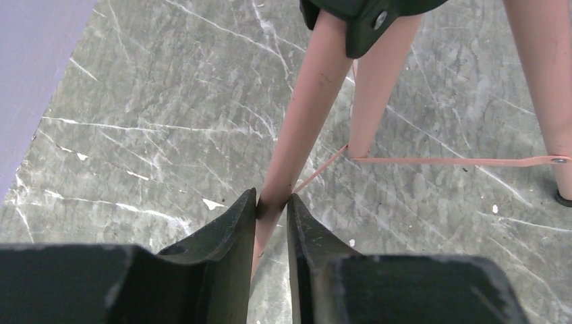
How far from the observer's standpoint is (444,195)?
293 millimetres

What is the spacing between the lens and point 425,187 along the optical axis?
0.976 feet

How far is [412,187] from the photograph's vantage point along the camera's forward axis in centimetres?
30.0

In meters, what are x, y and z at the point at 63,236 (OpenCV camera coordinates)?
(-0.278, 0.091, 0.361)

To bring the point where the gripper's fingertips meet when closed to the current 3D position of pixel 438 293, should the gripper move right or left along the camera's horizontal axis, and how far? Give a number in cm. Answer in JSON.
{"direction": "right", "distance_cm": 2.3}

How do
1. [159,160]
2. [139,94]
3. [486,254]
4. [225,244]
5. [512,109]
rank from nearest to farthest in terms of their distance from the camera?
[225,244] → [486,254] → [512,109] → [159,160] → [139,94]

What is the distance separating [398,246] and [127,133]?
0.35 metres

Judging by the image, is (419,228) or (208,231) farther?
(419,228)

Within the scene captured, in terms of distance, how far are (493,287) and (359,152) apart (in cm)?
27.4

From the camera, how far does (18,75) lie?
0.38 metres

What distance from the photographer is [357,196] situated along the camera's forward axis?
0.31 m

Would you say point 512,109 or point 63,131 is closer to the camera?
point 512,109

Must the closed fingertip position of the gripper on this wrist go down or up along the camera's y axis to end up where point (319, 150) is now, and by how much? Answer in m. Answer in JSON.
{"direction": "up", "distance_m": 0.033}

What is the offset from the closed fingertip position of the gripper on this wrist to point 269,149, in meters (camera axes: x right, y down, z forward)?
(-0.012, -0.034, 0.187)

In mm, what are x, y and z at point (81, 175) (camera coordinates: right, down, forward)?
(-263, 16, 374)

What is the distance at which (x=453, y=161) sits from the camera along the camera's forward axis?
0.30 meters

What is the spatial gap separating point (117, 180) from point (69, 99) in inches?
5.81

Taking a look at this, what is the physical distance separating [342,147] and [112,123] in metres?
0.30

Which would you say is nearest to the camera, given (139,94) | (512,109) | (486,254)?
(486,254)

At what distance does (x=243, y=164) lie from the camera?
1.108 ft

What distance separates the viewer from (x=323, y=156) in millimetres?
323

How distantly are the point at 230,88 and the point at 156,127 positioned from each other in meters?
0.11

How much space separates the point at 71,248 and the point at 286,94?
326mm

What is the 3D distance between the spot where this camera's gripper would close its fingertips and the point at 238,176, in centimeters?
19.3

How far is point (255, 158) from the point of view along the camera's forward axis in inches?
13.25

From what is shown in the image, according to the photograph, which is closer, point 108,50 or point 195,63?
point 195,63

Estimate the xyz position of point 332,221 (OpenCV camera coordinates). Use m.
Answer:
(0.050, 0.061, 0.308)
